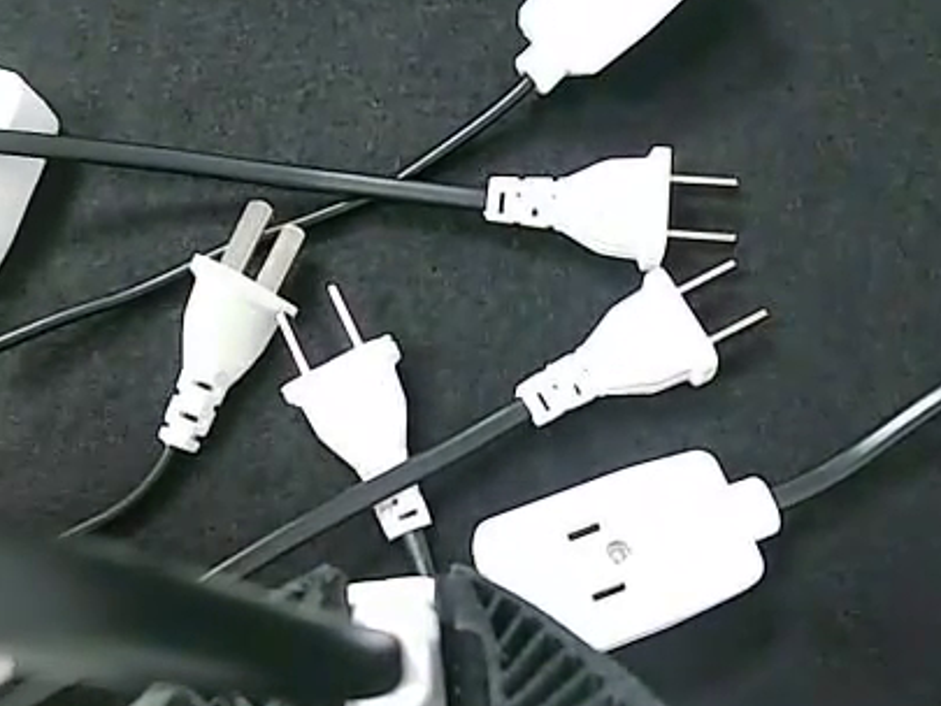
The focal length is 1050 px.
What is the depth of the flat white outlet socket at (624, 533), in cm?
19.3
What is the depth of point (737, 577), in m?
0.193
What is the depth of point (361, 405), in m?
0.214
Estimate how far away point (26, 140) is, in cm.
22.7
